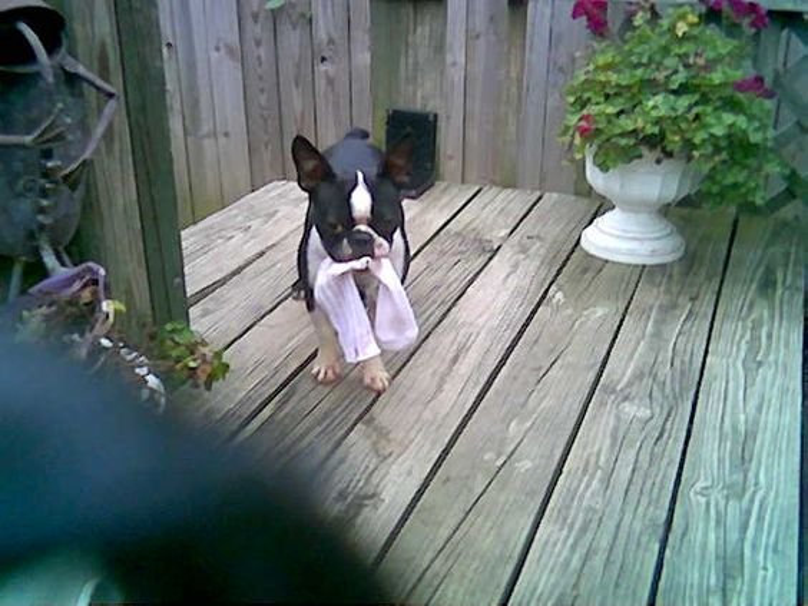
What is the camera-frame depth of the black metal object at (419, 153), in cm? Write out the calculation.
Edges: (411, 109), (410, 198)
Physical span parallel to the image plane ≈ 32.2 cm
Span in pixels = √((411 − 410)² + (198 − 109)²) = 89 px
Focal length ≈ 960 px
Depth = focal length × physical span / span in pixels = 960 × 32.2 / 89 = 347.3 cm
